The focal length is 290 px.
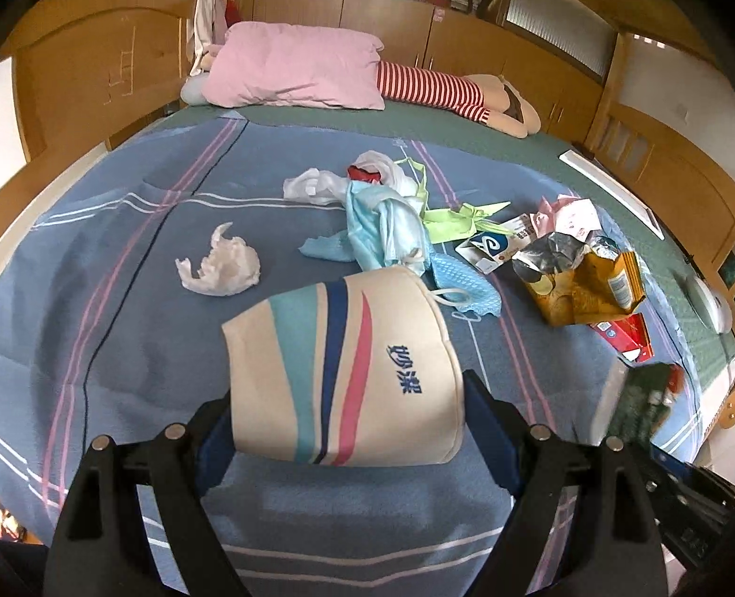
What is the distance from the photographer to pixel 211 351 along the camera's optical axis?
0.551 feet

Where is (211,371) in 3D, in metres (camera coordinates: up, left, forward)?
(-0.046, 0.097, 0.159)

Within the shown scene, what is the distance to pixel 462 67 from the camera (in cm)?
95.8

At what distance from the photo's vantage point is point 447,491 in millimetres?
133

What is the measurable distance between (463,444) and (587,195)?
76.0 centimetres

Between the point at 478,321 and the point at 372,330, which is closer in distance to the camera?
the point at 372,330

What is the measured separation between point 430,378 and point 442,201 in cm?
29.1

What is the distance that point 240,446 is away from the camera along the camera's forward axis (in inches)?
3.23

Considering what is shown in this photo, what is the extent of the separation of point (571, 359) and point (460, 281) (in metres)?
0.129

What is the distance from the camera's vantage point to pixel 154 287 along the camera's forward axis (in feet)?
0.627

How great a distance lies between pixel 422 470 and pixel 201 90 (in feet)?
3.040

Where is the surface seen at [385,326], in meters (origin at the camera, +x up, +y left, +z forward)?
(-0.011, -0.007, 0.111)

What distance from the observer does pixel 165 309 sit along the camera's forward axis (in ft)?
0.593

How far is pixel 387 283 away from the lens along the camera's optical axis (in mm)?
122

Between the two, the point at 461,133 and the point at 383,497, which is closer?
the point at 383,497

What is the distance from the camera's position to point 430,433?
9.9 centimetres

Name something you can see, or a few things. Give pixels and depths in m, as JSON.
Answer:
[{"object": "crumpled white tissue", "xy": [220, 268], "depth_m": 0.184}, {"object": "pink pillow", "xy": [298, 72], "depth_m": 0.569}, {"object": "white bag", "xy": [322, 185], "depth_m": 0.254}, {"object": "cream paper bowl", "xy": [345, 371], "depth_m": 0.098}, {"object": "blue logo", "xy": [491, 244], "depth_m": 0.263}]
